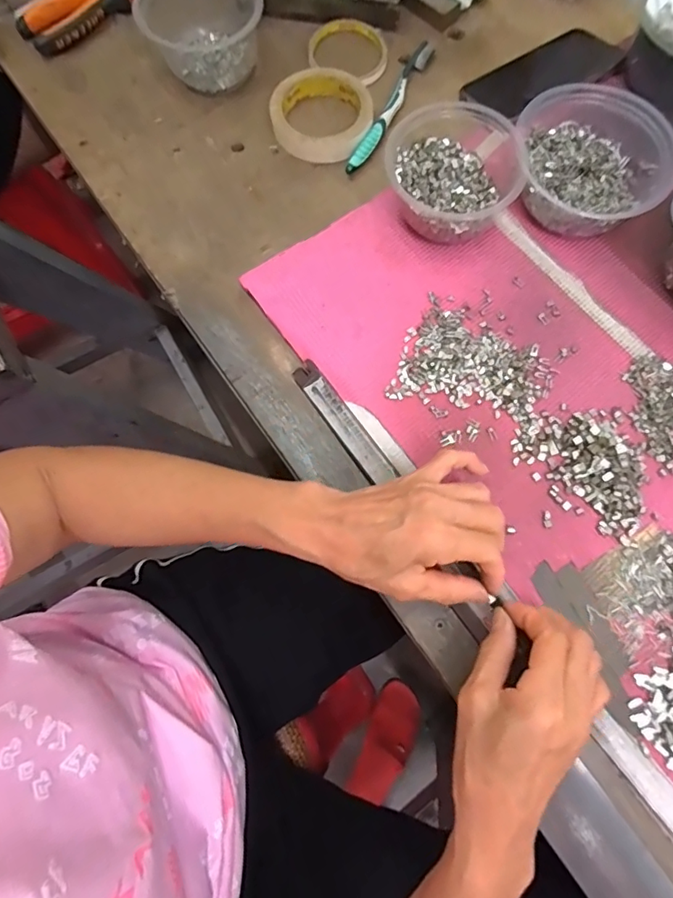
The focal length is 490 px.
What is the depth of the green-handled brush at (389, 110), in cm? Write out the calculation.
Opposite edges: (429, 42), (349, 175)
Real size across the view ≈ 15.6 cm
Size in the image = √((429 − 349)² + (175 − 42)²) = 155 px
Distance = focal length × real size / size in the image = 490 × 15.6 / 155 = 49.3 cm
